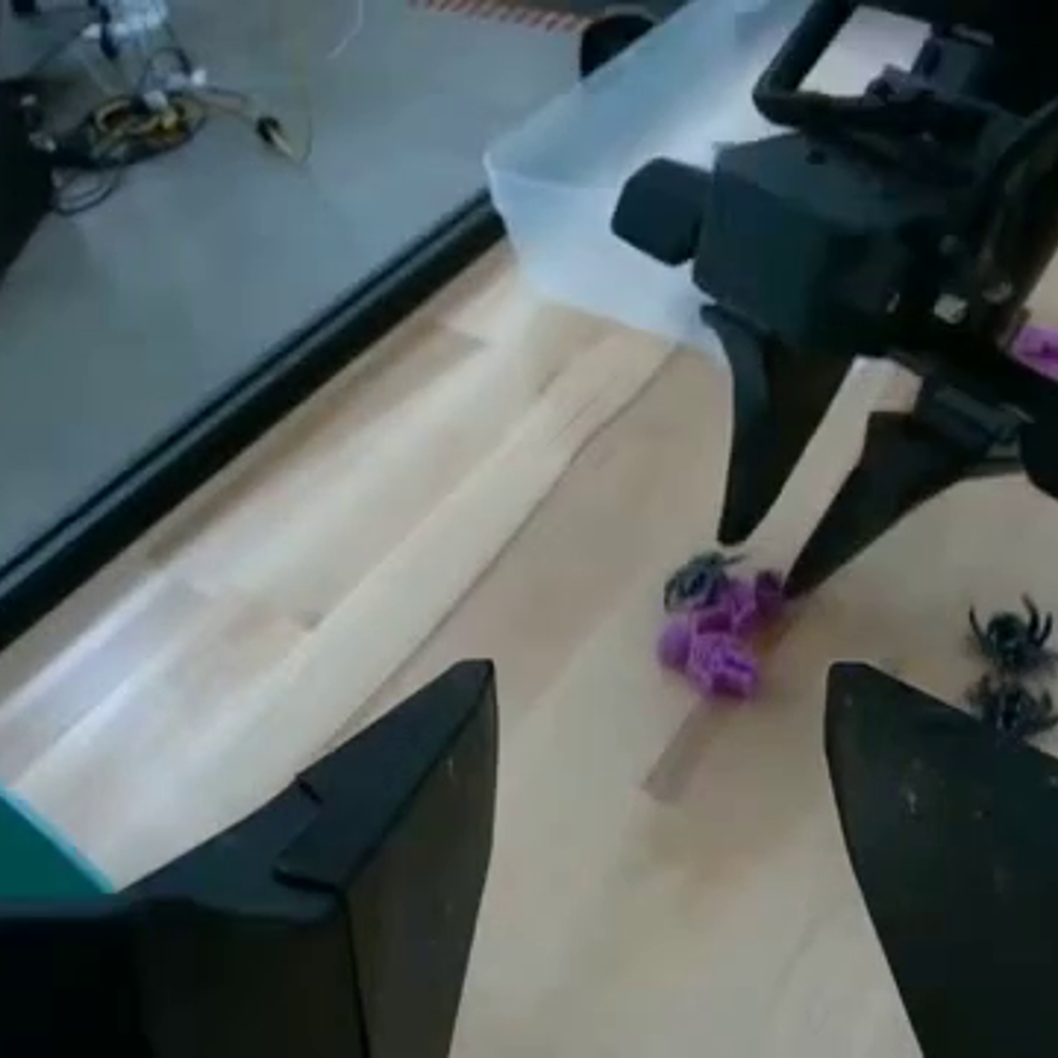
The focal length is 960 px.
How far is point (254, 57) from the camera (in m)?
2.950
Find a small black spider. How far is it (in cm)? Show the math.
Location: (1012, 642)
Edge pixels: (979, 649), (1050, 629)
Apparent size = √((1050 - 979)² + (649 - 629)²) = 74 px
Physical size ≈ 2.4 cm
Distance = focal length · physical size / apparent size = 960 · 2.4 / 74 = 31.1 cm
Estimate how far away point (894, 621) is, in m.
0.313
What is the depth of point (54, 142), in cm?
265.7
